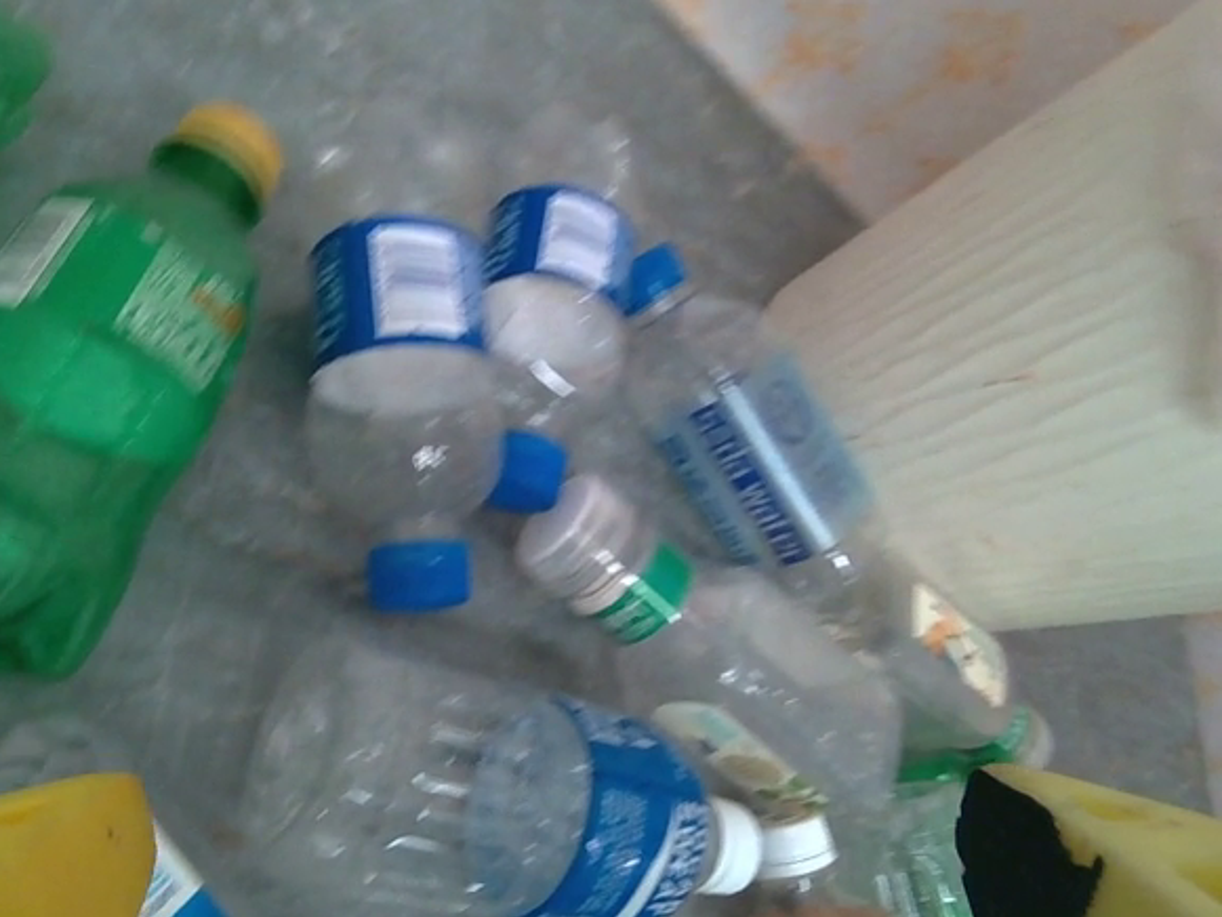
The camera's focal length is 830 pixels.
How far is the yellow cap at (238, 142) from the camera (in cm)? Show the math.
True size ≈ 2.9 cm
Edge pixels: (191, 111), (280, 171)
Apparent size = √((280 − 191)² + (171 − 111)²) = 107 px
Distance = focal length × true size ÷ apparent size = 830 × 2.9 ÷ 107 = 22.5 cm
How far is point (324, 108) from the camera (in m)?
0.309
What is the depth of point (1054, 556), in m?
0.334
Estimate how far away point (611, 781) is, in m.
0.223
